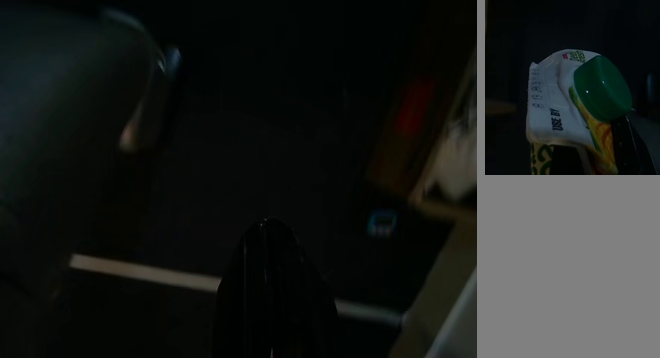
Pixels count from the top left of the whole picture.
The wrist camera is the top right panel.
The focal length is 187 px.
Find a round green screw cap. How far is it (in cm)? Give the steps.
Position in the image: (602, 87)
Edge pixels: (585, 62), (619, 117)
Span in pixels = sqrt((619 - 585)^2 + (117 - 62)^2) = 65 px
Physical span: about 2.6 cm
Distance = focal length * physical span / span in pixels = 187 * 2.6 / 65 = 7.5 cm
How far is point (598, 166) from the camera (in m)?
0.067
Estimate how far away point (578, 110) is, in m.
0.070
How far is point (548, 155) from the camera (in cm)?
6.8
